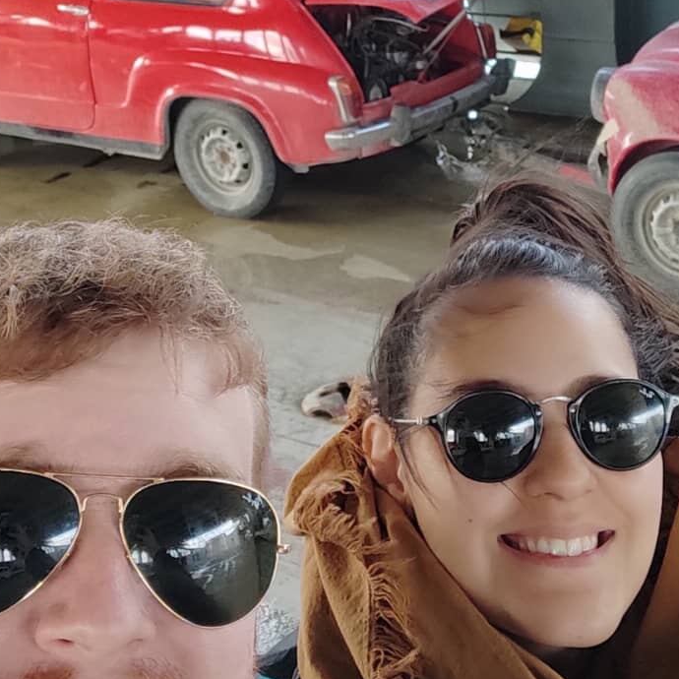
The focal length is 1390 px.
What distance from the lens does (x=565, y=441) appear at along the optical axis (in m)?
1.73

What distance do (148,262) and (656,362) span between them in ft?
2.71

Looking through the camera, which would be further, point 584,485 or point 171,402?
point 584,485

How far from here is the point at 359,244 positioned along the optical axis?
7.13 metres

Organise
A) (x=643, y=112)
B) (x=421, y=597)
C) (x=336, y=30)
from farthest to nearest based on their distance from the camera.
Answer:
(x=336, y=30)
(x=643, y=112)
(x=421, y=597)

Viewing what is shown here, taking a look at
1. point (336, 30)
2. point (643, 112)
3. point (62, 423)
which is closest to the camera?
point (62, 423)

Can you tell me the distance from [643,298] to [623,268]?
2.1 inches

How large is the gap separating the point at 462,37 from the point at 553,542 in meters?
6.26

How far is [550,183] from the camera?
2073 millimetres

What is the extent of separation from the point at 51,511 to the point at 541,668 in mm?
683

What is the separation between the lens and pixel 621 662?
6.05ft

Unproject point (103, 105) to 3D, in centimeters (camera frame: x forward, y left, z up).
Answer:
(760, 131, 129)

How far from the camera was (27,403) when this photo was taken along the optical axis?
4.34 feet

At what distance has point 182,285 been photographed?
1421mm

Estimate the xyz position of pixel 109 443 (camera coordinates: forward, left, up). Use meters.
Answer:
(1.32, 0.22, -0.10)

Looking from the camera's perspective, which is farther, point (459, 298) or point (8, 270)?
point (459, 298)

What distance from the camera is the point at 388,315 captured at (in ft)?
6.61

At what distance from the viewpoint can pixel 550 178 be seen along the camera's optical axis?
2.12m

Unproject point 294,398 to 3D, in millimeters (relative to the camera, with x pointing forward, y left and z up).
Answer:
(5519, 176, -228)

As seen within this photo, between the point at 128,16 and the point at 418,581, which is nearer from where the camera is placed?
the point at 418,581

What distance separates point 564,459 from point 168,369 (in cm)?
58

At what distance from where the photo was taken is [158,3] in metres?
7.22

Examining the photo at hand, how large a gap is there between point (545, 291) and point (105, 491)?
2.36 feet
